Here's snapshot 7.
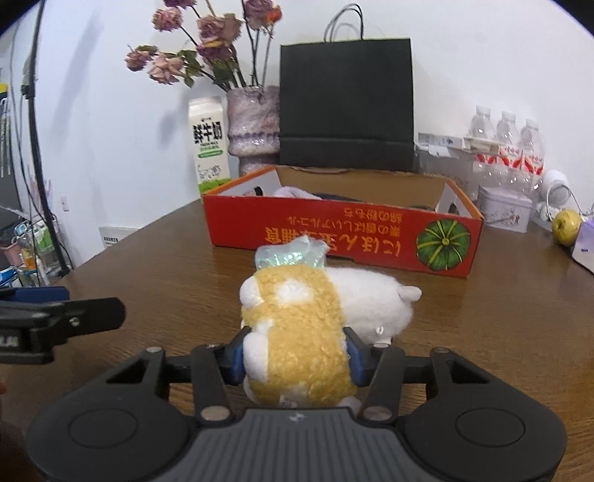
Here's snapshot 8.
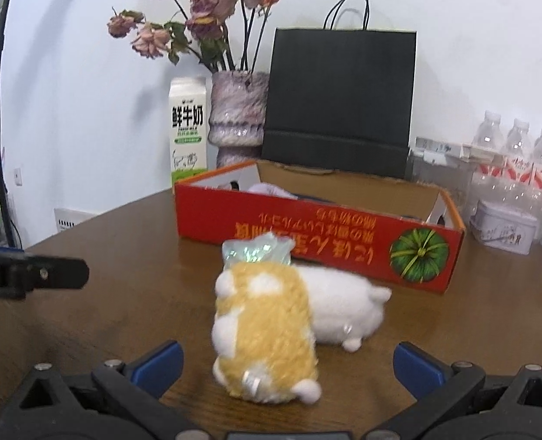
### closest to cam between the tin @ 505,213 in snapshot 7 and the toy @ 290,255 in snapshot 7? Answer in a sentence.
The toy sits closer.

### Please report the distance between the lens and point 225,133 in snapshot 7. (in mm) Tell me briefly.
About 503mm.

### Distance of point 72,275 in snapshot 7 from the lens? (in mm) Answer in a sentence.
The depth is 314mm.

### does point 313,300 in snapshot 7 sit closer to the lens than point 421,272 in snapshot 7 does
yes

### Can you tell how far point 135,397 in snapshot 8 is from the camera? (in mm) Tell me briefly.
Looks like 64mm.

